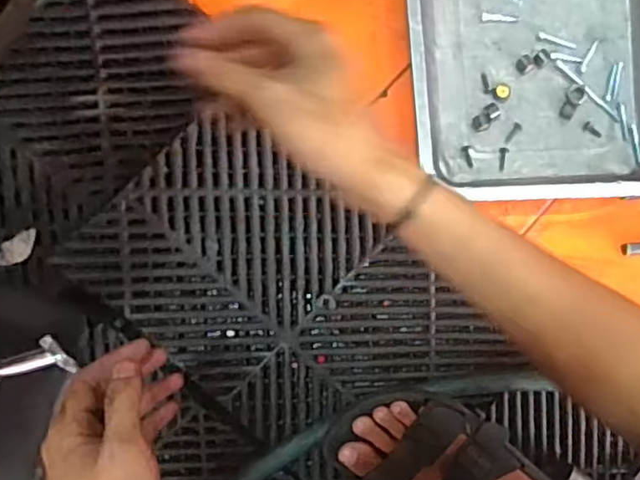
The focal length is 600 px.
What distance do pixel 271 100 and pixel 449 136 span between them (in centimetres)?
28.7

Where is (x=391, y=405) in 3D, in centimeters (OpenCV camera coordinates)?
(6.9, 15.7, 55.7)

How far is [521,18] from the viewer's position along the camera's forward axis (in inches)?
24.12

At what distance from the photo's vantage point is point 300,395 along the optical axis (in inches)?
23.74

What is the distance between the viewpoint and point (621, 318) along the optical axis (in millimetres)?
328

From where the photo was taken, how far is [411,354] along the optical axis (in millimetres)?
601

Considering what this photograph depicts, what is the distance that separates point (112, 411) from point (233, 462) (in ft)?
0.804

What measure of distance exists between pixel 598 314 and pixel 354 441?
0.303m

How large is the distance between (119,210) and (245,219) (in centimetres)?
10.8

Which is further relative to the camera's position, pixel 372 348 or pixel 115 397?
pixel 372 348

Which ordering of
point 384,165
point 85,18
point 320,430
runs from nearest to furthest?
point 384,165 → point 320,430 → point 85,18

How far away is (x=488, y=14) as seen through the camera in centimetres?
61.7

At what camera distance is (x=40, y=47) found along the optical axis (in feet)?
2.125

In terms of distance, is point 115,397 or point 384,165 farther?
point 115,397

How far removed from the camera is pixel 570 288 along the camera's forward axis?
1.109 feet

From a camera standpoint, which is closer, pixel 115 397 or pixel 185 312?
pixel 115 397

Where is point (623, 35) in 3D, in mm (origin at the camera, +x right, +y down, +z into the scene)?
(315, -212, 594)

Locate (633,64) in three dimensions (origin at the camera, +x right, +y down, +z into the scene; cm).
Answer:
(32.5, -18.3, 58.9)

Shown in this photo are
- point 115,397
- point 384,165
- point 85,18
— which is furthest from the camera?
point 85,18

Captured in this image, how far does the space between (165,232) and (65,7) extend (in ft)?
0.734

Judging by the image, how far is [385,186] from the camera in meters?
0.354

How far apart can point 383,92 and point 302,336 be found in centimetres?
25.2

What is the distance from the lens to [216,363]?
2.009ft
